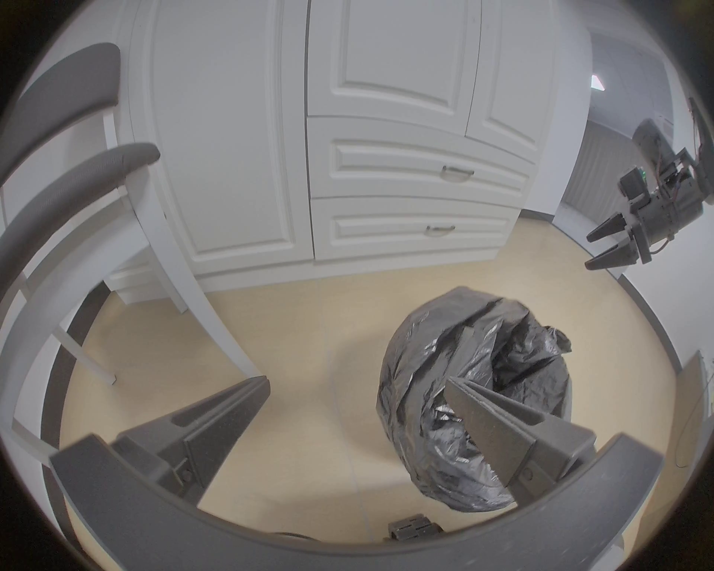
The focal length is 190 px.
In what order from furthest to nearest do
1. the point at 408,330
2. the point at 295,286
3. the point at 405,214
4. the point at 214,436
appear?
1. the point at 295,286
2. the point at 405,214
3. the point at 408,330
4. the point at 214,436

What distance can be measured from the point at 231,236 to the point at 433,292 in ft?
2.042

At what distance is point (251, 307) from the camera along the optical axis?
0.518 metres

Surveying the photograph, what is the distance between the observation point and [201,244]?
42.5 centimetres

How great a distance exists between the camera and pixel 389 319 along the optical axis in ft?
1.713

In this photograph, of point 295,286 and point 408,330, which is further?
point 295,286

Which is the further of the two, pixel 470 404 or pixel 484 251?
pixel 484 251

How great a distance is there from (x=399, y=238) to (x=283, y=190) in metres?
0.356

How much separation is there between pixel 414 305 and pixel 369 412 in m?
0.330

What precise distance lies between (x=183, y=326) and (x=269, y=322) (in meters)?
0.279

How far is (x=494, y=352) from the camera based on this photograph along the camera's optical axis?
0.228 metres

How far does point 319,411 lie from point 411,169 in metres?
0.593

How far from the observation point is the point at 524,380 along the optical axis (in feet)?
0.616

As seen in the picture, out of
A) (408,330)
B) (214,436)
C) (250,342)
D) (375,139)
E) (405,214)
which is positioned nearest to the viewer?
(214,436)

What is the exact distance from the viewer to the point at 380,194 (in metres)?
0.465

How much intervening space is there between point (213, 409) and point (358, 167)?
47.9 centimetres

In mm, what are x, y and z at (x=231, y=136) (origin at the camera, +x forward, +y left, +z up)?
(286, 257, 307)

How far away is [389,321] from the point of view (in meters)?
0.518

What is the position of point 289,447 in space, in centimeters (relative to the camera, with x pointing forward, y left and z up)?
(28.2, 12.5, -30.0)

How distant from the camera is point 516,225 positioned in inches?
47.12

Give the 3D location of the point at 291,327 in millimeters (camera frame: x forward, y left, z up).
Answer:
(483, 171, -109)

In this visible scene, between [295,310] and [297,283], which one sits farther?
[297,283]

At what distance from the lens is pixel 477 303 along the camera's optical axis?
0.203m
